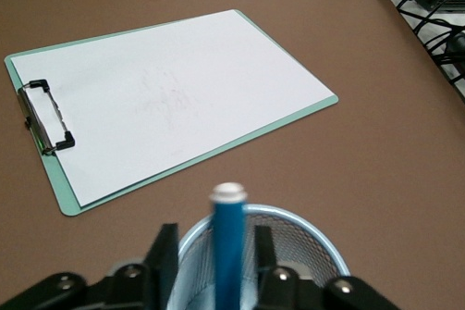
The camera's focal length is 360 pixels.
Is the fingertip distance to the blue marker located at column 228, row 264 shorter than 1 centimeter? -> no
